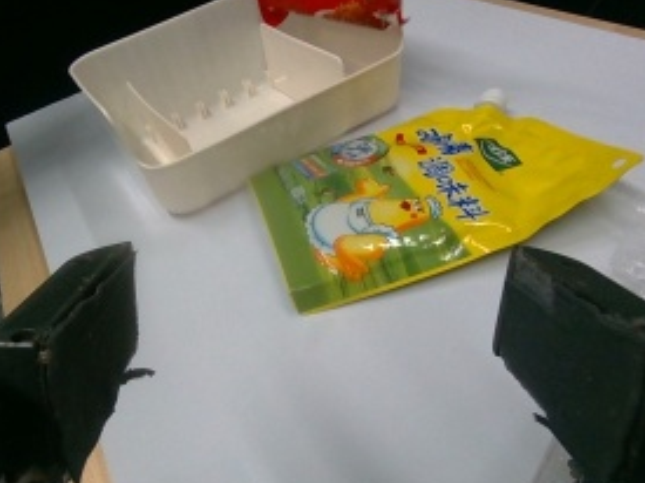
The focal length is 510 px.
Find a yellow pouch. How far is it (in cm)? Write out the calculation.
Location: (428, 193)
Edge pixels: (276, 245), (590, 140)
Apparent span = sqrt((590 - 276)**2 + (245 - 140)**2) = 331 px
Real span ~ 19.6 cm
Depth = focal length * real span / apparent span = 510 * 19.6 / 331 = 30.2 cm
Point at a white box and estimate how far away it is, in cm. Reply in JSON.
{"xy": [223, 94], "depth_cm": 46.2}
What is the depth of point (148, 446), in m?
0.25
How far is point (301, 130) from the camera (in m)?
0.37
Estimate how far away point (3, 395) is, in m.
0.06
